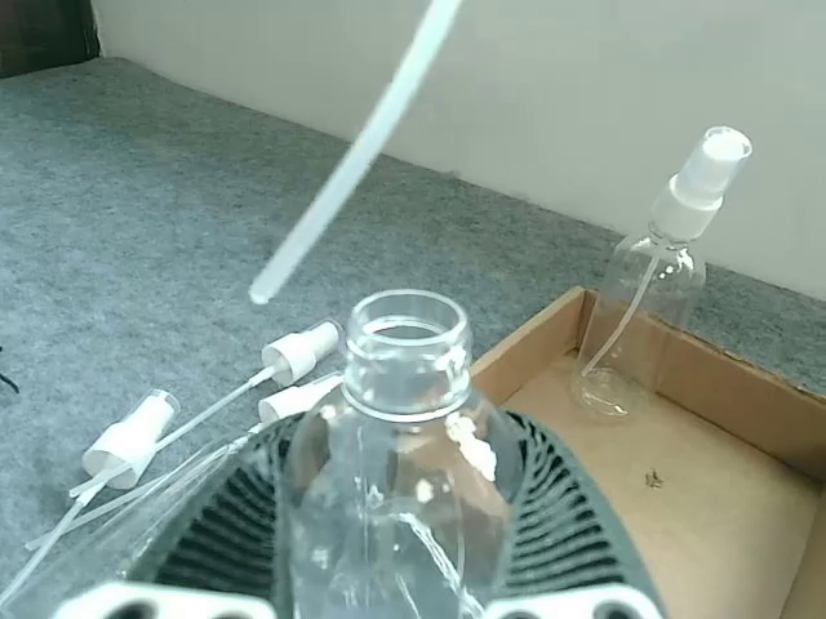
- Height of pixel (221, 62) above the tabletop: 3.5 cm.
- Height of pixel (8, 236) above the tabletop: 0.0 cm.
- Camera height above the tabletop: 21.6 cm.
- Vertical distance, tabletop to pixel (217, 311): 0.0 cm.
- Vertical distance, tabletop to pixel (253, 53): 5.3 cm.
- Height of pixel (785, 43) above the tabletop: 14.9 cm.
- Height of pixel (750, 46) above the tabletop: 14.3 cm.
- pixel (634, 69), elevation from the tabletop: 11.5 cm.
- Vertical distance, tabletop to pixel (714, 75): 12.2 cm.
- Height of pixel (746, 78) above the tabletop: 12.5 cm.
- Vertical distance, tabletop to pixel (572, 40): 12.4 cm.
